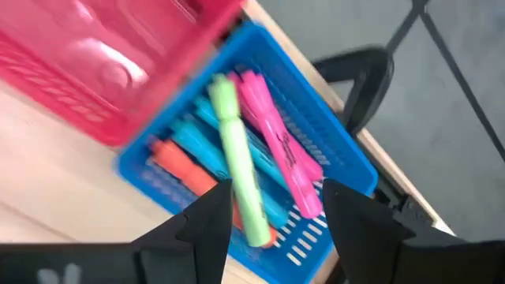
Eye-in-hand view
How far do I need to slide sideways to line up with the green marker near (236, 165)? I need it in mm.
Left 22 millimetres
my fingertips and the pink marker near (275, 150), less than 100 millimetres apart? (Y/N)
Y
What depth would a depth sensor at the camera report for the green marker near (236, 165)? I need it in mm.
About 174 millimetres
